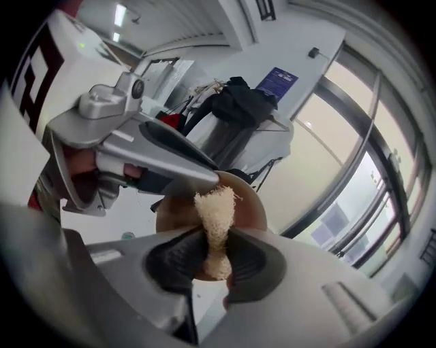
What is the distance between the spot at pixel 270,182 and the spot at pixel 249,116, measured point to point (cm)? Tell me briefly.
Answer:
About 90.9 centimetres, straight-line.
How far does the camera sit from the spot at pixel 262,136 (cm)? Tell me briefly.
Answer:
65.5 centimetres or so.
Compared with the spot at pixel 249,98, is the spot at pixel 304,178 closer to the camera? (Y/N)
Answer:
N
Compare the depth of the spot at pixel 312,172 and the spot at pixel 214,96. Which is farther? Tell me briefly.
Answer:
It's the spot at pixel 312,172.
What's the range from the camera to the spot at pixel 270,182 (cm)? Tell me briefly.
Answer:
Maybe 117.8 centimetres.
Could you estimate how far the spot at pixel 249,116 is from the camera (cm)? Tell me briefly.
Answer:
Approximately 52.3 centimetres.
